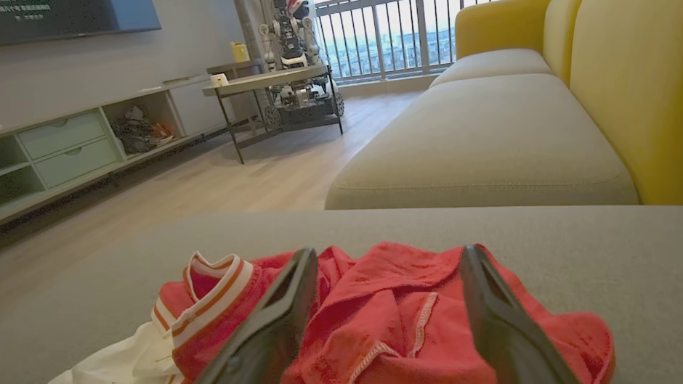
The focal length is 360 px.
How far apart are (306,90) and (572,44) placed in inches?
74.08

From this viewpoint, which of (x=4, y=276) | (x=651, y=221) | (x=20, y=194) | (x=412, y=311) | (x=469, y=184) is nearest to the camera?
(x=412, y=311)

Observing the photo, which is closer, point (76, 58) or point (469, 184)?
point (469, 184)

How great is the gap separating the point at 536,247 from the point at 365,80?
319.4 centimetres

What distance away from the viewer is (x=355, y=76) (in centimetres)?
335.4

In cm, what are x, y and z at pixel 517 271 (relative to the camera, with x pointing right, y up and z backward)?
(14.6, -6.6, -28.2)

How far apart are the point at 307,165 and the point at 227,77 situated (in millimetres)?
1209

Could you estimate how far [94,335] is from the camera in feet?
1.132

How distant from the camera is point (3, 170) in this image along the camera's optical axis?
64.00 inches

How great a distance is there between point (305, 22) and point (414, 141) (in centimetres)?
207.0

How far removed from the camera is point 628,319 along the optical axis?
212 mm

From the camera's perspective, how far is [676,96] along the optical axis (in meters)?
0.404

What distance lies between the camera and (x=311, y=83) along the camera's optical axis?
8.973ft

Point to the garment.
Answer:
(389, 344)

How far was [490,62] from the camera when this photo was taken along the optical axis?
1.602 metres

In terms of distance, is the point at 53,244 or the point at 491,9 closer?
the point at 53,244

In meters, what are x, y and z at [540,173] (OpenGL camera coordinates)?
(0.313, 0.030, -0.534)

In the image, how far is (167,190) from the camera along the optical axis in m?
1.926
